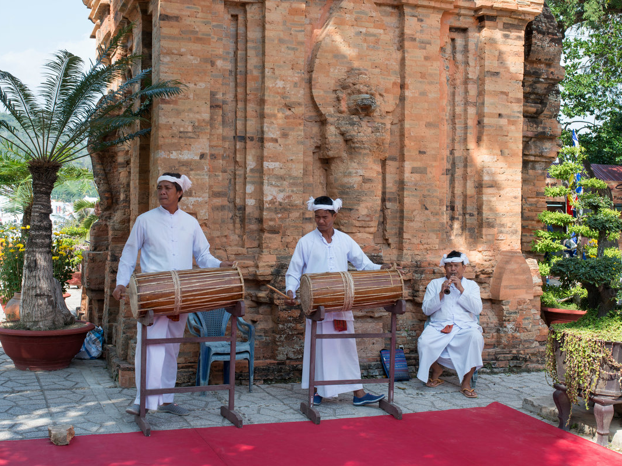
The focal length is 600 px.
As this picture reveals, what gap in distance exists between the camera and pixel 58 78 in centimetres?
719

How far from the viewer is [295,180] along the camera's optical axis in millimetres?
6932

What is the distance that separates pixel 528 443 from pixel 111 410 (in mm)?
3614

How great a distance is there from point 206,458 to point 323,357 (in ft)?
5.99

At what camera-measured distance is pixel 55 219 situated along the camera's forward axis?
191ft

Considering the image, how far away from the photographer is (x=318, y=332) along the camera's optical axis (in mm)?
5894

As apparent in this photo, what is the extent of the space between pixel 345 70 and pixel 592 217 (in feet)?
10.9

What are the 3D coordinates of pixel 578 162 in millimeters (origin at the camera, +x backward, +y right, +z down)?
(-10591, 4759, -1256)

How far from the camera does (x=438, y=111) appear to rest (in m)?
7.66

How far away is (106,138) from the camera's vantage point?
8.32 metres

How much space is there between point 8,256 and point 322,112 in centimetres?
557

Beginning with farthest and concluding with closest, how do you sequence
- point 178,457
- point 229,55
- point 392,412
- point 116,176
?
1. point 116,176
2. point 229,55
3. point 392,412
4. point 178,457

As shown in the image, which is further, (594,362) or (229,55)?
(229,55)

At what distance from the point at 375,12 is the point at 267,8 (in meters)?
1.42

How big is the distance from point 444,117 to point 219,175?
310cm

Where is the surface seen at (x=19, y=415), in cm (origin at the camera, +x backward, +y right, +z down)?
(-507, -246, 154)

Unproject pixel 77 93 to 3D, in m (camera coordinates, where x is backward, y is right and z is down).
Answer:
(-6.98, -2.72, -1.62)

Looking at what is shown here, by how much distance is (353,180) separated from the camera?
23.5 feet

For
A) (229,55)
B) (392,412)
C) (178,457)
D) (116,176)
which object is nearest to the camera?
(178,457)

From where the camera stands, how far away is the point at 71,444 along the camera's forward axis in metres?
4.41

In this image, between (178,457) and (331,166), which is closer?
(178,457)

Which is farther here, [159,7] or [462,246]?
[462,246]

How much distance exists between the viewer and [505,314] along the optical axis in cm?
756
